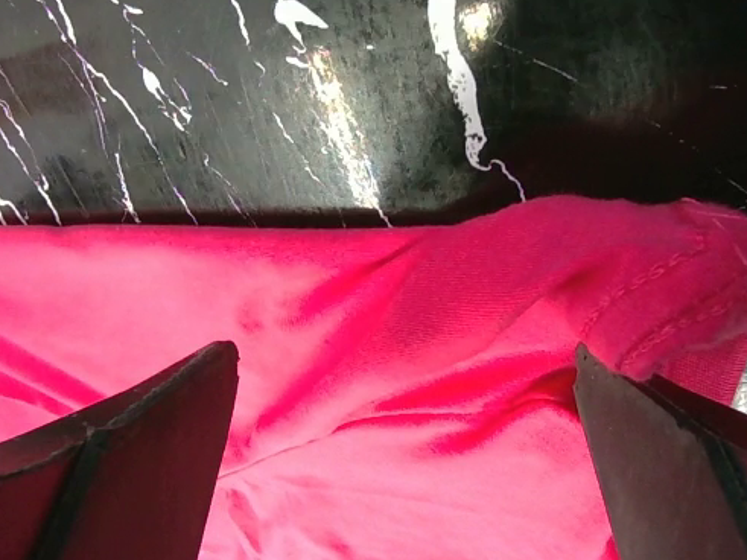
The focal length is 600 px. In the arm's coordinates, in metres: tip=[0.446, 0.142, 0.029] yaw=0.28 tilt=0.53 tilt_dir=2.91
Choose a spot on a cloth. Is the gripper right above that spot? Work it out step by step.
Cloth: at (406, 492)
Going straight down, the gripper lands at: (414, 340)
Offset right in the picture ≈ -0.008 m
Offset up in the picture ≈ -0.082 m
Picture right, in the arm's axes = (cos(yaw), sin(yaw)) = (cos(0.28), sin(0.28)) = (0.961, 0.276)
Picture up, in the arm's axes = (-sin(yaw), cos(yaw)) = (-0.276, 0.961)
Move = offset right * picture right + offset up * picture up = -0.008 * (0.961, 0.276) + (-0.082) * (-0.276, 0.961) = (0.015, -0.081) m
Target = tip + move = (0.446, 0.142) + (0.015, -0.081) = (0.461, 0.061) m
Distance to move = sqrt(0.015^2 + (-0.081)^2) = 0.082 m
Lined up (within 0.02 m)? 0.082 >= 0.02, so no
